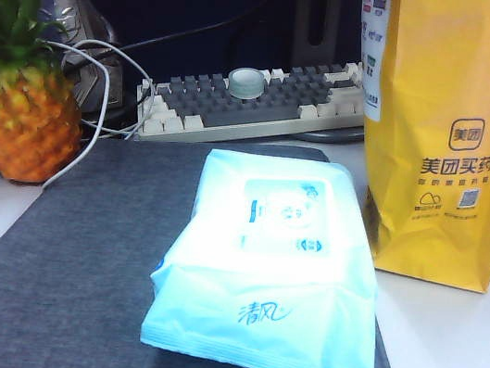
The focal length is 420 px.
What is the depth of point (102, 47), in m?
0.494
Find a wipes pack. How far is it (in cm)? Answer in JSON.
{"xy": [265, 282], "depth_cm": 22.3}
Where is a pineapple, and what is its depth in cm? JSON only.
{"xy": [24, 110], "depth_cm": 39.3}
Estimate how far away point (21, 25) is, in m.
0.379
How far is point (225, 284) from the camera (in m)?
0.221
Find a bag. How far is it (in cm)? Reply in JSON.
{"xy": [445, 62], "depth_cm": 24.0}
